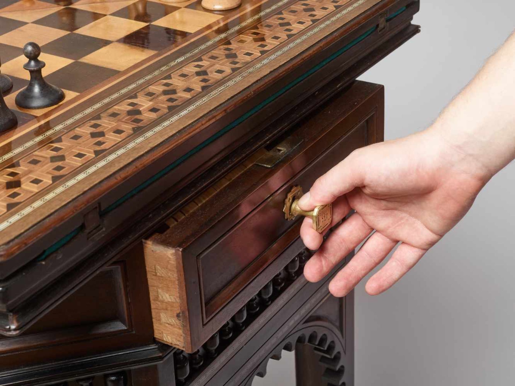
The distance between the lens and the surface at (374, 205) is 108.6 centimetres.
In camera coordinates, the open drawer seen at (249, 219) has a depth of 102.1 centimetres.
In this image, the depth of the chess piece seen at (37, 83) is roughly 98.0 centimetres.
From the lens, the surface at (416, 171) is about 100.9 centimetres away.
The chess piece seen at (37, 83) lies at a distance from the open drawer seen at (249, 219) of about 18.6 centimetres.
